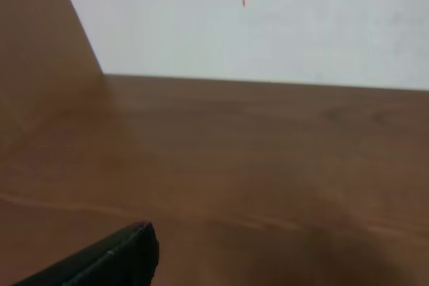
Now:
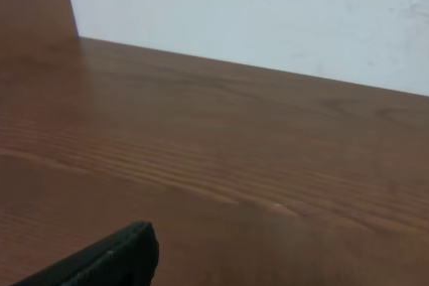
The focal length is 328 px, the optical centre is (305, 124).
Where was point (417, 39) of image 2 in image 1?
[405, 42]
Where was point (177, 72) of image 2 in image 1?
[194, 99]
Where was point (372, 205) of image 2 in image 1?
[369, 215]
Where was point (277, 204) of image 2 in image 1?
[293, 225]
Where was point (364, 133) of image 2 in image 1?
[362, 142]
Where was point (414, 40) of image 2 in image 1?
[402, 43]
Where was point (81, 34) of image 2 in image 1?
[104, 72]
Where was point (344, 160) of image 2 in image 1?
[346, 173]
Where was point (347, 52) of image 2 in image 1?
[342, 60]
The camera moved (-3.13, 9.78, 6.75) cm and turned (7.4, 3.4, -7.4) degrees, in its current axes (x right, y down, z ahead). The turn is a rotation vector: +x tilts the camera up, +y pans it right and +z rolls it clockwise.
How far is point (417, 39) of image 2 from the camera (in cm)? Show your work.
Same point in image 1: (405, 42)
Lens distortion: small
With the camera's turn undone = (405, 42) rotated by (-7.4, -3.4, 7.4) degrees = (389, 98)
Parallax in y = 98 - 39 = 59 px
Pixels from centre = 98 - 124 = -26 px
Depth = (focal length · move down - pixels from centre · move ahead) / parallax = (328 · 9.78 - (-26) · 6.75) / 59 = (3207.84 - (-175.5)) / 59 = 3383.34 / 59 = 57.3 cm
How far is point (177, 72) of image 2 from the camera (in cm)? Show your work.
Same point in image 1: (194, 99)
Lens distortion: small
With the camera's turn undone = (194, 99) rotated by (-7.4, -3.4, 7.4) degrees = (174, 126)
Parallax in y = 126 - 72 = 54 px
Pixels from centre = 126 - 124 = 2 px
Depth = (focal length · move down - pixels from centre · move ahead) / parallax = (328 · 9.78 - 2 · 6.75) / 54 = (3207.84 - 13.5) / 54 = 3194.34 / 54 = 59.2 cm
